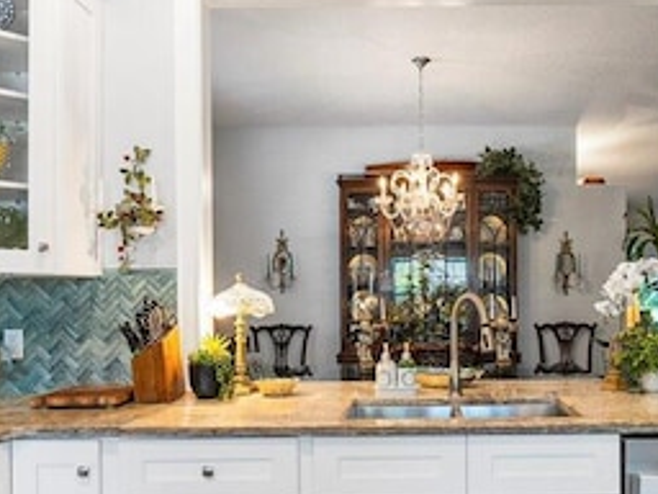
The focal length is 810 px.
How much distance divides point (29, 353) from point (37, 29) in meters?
1.17

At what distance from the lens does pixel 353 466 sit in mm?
2385

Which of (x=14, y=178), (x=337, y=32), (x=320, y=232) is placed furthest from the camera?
(x=320, y=232)

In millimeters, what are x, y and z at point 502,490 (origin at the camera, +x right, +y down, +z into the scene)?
(519, 724, 2331)

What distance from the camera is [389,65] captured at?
5.31m

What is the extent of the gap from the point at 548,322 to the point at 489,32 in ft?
9.59

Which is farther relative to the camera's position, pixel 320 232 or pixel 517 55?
pixel 320 232

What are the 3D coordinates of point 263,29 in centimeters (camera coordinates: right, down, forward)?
(-34, -119, 471)

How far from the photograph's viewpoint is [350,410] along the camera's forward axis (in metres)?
2.77

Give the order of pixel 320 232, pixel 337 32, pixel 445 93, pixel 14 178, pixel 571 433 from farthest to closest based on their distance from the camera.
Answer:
pixel 320 232 > pixel 445 93 > pixel 337 32 > pixel 14 178 > pixel 571 433

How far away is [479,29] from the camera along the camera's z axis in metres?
4.58

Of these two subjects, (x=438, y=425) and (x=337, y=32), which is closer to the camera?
(x=438, y=425)

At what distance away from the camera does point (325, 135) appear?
713cm

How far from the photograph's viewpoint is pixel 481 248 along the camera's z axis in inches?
259

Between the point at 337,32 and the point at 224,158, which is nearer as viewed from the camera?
the point at 337,32

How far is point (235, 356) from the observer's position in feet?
10.4

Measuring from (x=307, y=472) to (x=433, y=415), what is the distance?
2.19ft

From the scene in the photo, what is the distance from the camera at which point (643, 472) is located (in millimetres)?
2264

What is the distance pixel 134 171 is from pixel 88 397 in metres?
0.87

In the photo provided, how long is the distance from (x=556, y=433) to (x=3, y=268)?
181 centimetres

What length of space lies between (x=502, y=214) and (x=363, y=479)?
4560 millimetres

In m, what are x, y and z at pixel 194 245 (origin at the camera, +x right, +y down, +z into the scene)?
(-0.49, 0.00, 3.16)

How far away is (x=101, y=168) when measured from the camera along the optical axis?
317cm
